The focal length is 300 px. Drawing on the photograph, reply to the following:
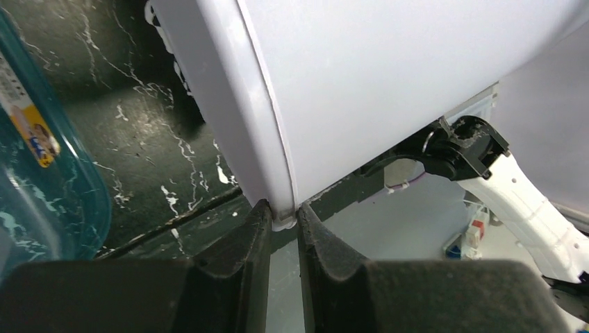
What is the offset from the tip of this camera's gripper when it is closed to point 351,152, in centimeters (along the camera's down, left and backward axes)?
(-2.6, -3.5, -0.9)

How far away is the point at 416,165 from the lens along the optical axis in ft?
1.874

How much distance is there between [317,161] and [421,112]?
8.1 centimetres

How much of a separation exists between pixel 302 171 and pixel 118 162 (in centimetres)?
23.7

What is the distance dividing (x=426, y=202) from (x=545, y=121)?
0.915 ft

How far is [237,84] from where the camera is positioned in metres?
0.104

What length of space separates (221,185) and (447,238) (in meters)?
0.659

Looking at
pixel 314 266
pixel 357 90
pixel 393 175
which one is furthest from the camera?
pixel 393 175

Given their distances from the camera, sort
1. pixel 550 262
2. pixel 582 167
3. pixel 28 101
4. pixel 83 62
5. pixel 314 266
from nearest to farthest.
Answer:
pixel 314 266, pixel 28 101, pixel 83 62, pixel 550 262, pixel 582 167

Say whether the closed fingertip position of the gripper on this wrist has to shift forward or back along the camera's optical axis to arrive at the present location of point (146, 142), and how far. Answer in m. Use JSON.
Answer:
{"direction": "forward", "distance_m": 0.156}

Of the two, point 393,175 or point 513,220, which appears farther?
point 393,175

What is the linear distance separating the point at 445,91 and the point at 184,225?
30.8 centimetres

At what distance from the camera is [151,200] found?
0.328 m

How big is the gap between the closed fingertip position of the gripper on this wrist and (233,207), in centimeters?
25.4

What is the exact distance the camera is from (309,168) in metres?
0.142

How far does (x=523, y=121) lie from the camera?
0.628 metres

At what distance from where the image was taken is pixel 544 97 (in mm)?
575

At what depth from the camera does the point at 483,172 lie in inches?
15.60

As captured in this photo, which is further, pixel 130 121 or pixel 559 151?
pixel 559 151

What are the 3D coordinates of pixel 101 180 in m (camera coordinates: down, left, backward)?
(0.010, 0.185, -0.293)

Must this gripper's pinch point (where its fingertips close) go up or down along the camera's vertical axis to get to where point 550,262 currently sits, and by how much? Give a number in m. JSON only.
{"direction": "down", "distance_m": 0.112}

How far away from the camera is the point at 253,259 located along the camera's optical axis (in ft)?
0.249

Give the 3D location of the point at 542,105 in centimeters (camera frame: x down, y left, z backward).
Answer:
(-12.6, -50.1, -58.5)

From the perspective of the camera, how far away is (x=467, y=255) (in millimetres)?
844

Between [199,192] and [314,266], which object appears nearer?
[314,266]

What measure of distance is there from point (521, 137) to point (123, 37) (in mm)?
761

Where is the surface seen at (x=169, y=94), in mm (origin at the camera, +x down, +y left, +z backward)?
(-76, 121, -300)
